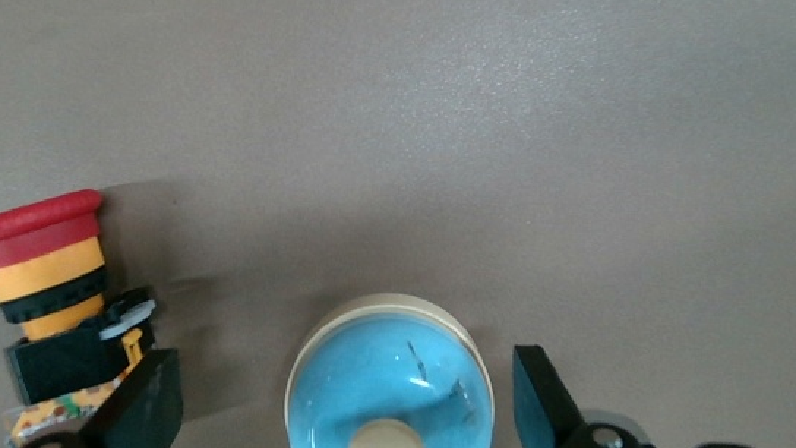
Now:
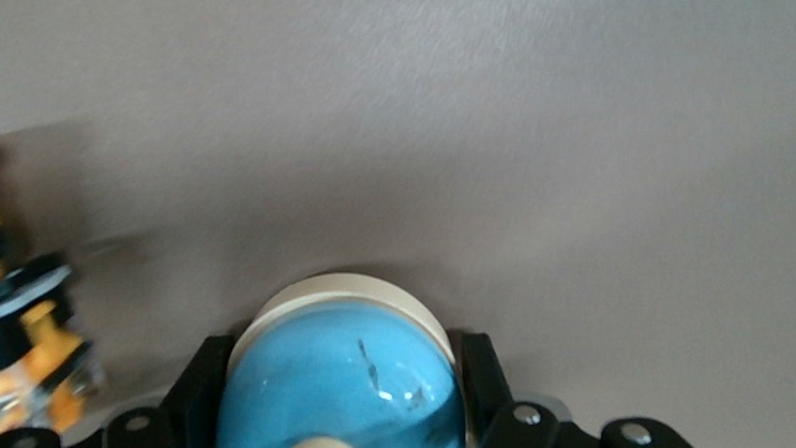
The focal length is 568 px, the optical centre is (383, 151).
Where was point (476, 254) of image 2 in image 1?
[497, 311]
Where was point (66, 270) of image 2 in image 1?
[153, 303]
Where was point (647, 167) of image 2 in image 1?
[648, 244]
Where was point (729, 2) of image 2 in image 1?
[720, 107]
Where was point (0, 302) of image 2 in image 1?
[109, 326]
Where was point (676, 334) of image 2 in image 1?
[672, 394]
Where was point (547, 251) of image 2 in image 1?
[559, 312]
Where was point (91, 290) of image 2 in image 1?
[170, 322]
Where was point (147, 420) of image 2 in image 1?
on the gripper
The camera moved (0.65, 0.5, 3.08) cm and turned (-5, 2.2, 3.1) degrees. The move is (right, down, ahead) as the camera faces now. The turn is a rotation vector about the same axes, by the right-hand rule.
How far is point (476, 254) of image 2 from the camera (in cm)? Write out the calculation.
Same point in image 1: (497, 311)
Lens distortion: small
With the camera's turn undone = (497, 311) rotated by (5, -2.2, -3.1) degrees = (479, 252)
Shift in x = 479 - 476 = 3 px, too small to triangulate
Depth by eye ≈ 15.8 cm
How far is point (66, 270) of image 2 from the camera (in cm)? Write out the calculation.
Same point in image 1: (153, 303)
Lens distortion: small
With the camera's turn undone = (153, 303) rotated by (5, -2.2, -3.1) degrees = (139, 266)
Shift in x = 139 - 66 = 73 px
Pixels from centre = 139 - 383 = -244 px
Depth = (focal length * move right - pixels from centre * move ahead) / shift = (568 * 0.65 - (-244) * 3.08) / 73 = (369.2 - (-751.52)) / 73 = 1120.72 / 73 = 15.4 cm
